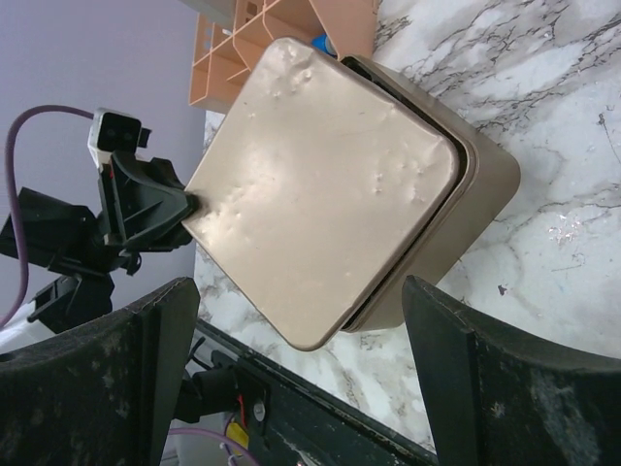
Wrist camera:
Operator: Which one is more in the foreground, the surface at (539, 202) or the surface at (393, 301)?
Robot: The surface at (539, 202).
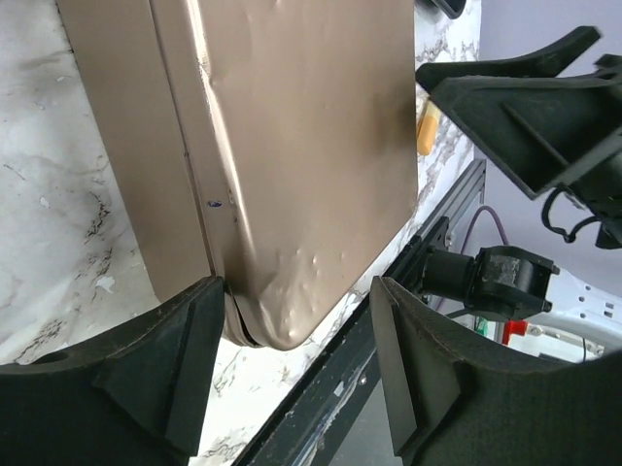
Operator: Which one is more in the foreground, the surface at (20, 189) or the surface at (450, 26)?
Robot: The surface at (20, 189).
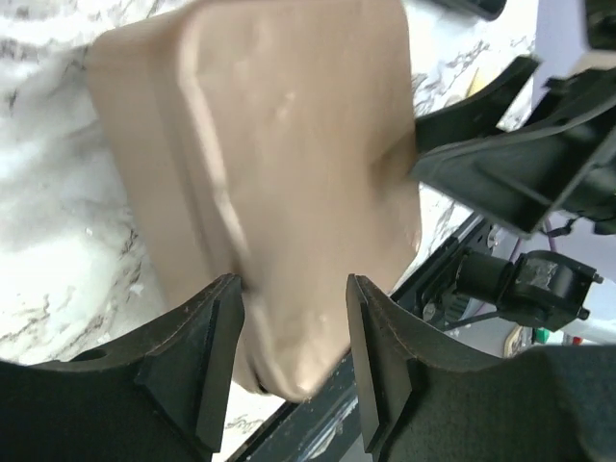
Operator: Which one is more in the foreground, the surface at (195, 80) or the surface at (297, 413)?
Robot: The surface at (195, 80).
